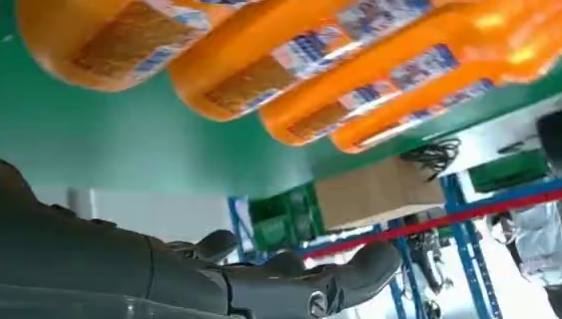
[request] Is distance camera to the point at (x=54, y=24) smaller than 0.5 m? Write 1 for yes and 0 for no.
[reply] 1
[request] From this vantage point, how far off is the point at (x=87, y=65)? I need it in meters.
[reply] 0.235 m
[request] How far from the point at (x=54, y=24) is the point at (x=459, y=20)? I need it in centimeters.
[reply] 26.6 cm
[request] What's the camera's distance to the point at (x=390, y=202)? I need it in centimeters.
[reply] 85.4 cm
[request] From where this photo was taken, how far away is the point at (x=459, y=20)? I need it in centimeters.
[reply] 31.5 cm
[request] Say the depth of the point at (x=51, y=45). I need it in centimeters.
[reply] 22.4 cm
